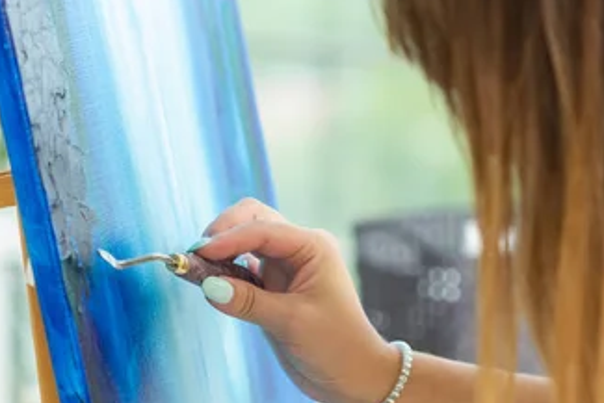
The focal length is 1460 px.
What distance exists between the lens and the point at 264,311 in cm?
91

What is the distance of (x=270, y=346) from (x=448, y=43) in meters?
0.31

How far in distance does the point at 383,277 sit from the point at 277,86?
133 centimetres

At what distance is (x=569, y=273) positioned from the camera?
0.85 m

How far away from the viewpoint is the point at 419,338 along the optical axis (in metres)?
1.88

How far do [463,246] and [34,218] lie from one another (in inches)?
55.7

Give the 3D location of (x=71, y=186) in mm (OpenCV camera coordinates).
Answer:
(-133, -9, 833)

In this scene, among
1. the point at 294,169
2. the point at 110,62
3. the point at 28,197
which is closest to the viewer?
the point at 28,197

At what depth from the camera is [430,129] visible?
3082mm

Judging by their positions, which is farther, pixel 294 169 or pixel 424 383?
pixel 294 169

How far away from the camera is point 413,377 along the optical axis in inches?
41.8

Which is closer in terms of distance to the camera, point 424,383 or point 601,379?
point 601,379

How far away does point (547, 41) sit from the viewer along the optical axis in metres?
0.83

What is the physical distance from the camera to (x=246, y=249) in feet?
2.94

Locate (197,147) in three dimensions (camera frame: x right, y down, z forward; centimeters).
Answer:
(-8, -4, 107)

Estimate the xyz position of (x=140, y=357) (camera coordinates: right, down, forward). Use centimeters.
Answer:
(-10, 10, 90)

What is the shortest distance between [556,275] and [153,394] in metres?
0.26

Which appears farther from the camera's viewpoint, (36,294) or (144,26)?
(144,26)

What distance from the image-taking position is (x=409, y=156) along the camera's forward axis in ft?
10.2

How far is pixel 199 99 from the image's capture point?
3.60ft

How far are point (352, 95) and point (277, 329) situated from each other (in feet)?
7.37

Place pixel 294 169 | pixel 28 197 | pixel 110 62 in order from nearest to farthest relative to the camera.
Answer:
pixel 28 197 → pixel 110 62 → pixel 294 169

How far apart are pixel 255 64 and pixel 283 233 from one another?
7.63 feet
